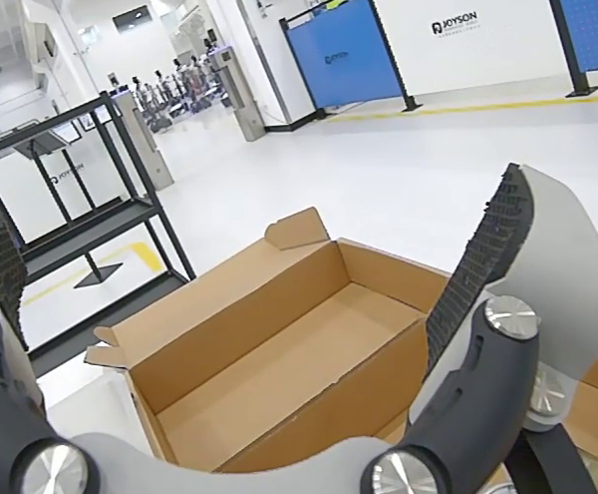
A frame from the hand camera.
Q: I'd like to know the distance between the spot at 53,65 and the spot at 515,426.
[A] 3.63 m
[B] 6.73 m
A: B
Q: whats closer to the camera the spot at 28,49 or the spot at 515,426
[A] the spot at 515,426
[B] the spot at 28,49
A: A
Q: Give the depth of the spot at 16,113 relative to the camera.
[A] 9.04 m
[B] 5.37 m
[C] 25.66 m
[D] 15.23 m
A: B
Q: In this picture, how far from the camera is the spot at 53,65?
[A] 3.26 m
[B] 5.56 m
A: B
